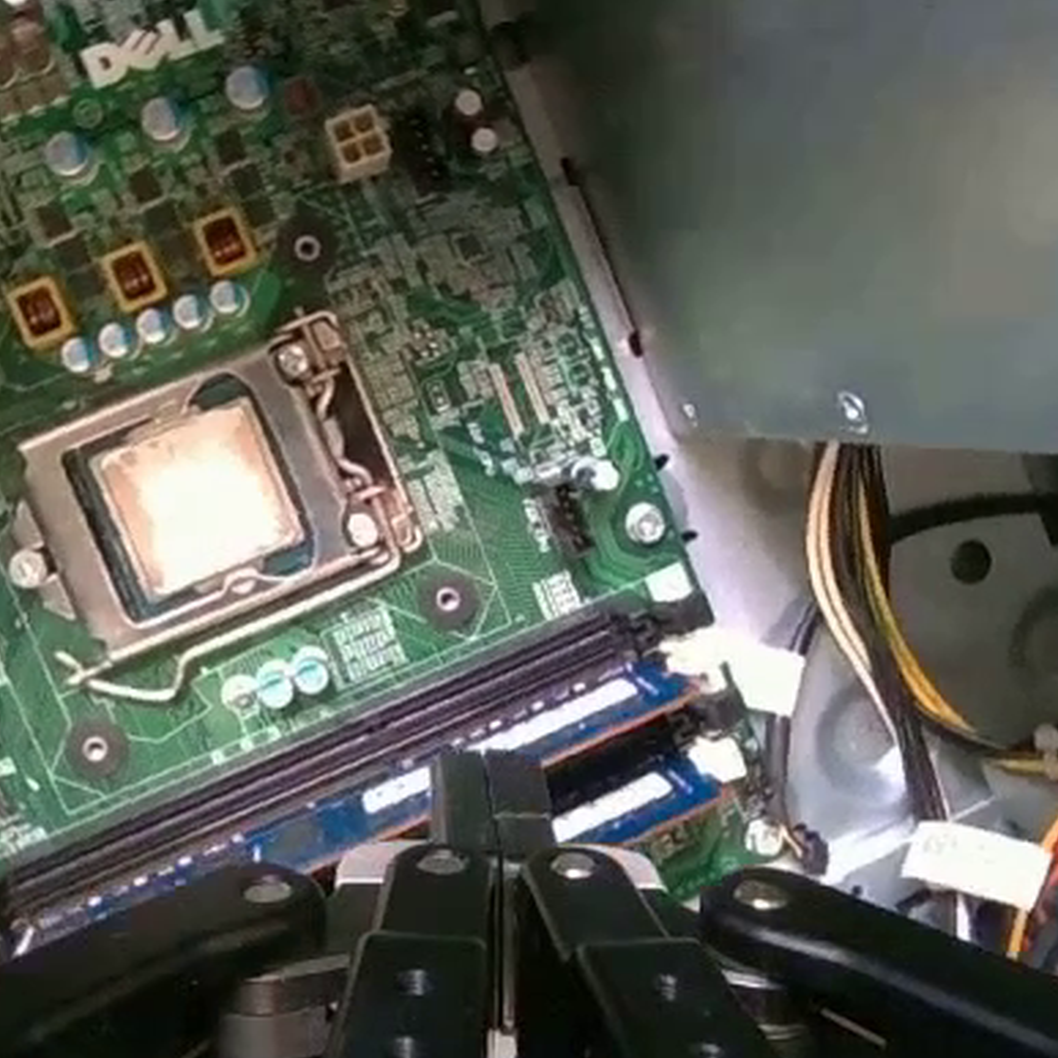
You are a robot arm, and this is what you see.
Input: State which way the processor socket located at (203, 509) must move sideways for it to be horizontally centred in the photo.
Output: Right
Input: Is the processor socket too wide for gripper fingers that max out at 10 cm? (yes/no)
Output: No
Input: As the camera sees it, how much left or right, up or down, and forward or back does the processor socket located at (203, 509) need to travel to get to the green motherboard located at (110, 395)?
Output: Left: 1.8 cm, then up: 2.2 cm, then forward: 0.1 cm
